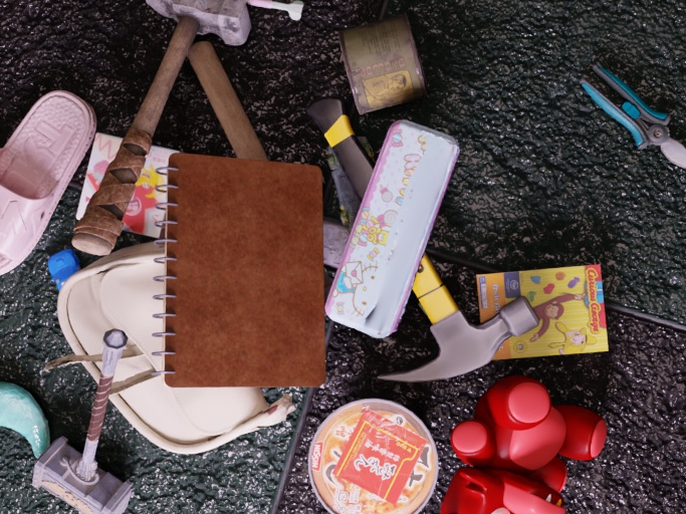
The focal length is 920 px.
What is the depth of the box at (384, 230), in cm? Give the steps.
Endpoints: (428, 128), (355, 330)
Physical size ≈ 21.3 cm
Size in pixels = sqrt((428 - 355)^2 + (330 - 128)^2) = 215 px
Depth = focal length * physical size / size in pixels = 920 * 21.3 / 215 = 91.1 cm
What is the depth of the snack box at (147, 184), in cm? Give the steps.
Endpoints: (154, 145), (133, 232)
Physical size ≈ 9.5 cm
Size in pixels = sqrt((154 - 133)^2 + (232 - 145)^2) = 89 px
Depth = focal length * physical size / size in pixels = 920 * 9.5 / 89 = 98.2 cm
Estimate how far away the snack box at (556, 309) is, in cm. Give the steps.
Endpoints: (479, 318), (605, 307)
Physical size ≈ 13.1 cm
Size in pixels = sqrt((605 - 479)^2 + (318 - 307)^2) = 126 px
Depth = focal length * physical size / size in pixels = 920 * 13.1 / 126 = 95.7 cm
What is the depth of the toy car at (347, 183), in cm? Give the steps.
Endpoints: (331, 146), (350, 227)
Physical size ≈ 8.8 cm
Size in pixels = sqrt((350 - 331)^2 + (227 - 146)^2) = 83 px
Depth = focal length * physical size / size in pixels = 920 * 8.8 / 83 = 97.5 cm
